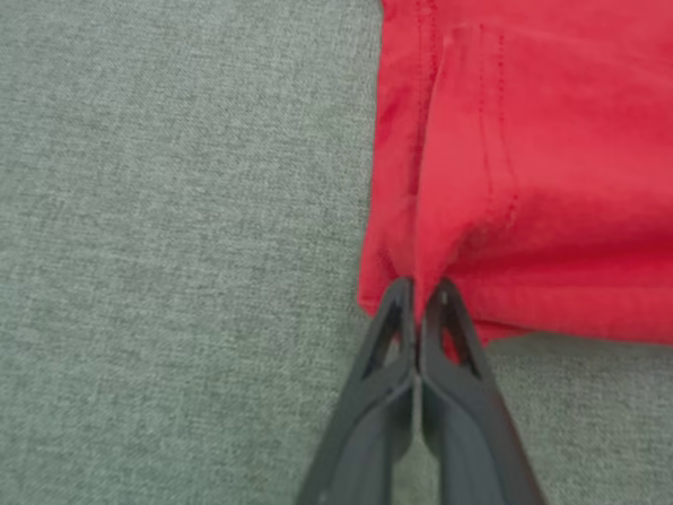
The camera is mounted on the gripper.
(1) How far is the spot at pixel (x=364, y=212) from where the picture was taken in cm?
Solution: Approx. 14.3 cm
(2) Roughly how far is the spot at pixel (x=308, y=120) from the spot at pixel (x=364, y=212) in the actual scene in cm?
Solution: Approx. 3.3 cm
(3) In three-dimensional space, how far apart are the spot at pixel (x=278, y=400) and the spot at pixel (x=219, y=223) in cm?
Solution: Approx. 4.7 cm
(4) Less than 20 cm from the camera: is that where the spot at pixel (x=649, y=471) is?
Solution: Yes
(5) Camera distance of the spot at pixel (x=184, y=8) in cm?
Solution: Approx. 18.3 cm
(6) How much is the distance from the spot at pixel (x=649, y=471) to the spot at pixel (x=571, y=415) in cm?
Solution: Approx. 2.1 cm
(7) How far back from the lens is the spot at pixel (x=278, y=400) in cm?
Solution: Approx. 12.5 cm
(8) So how far away from us is the spot at pixel (x=219, y=223) in this picture in cm?
Solution: Approx. 14.3 cm
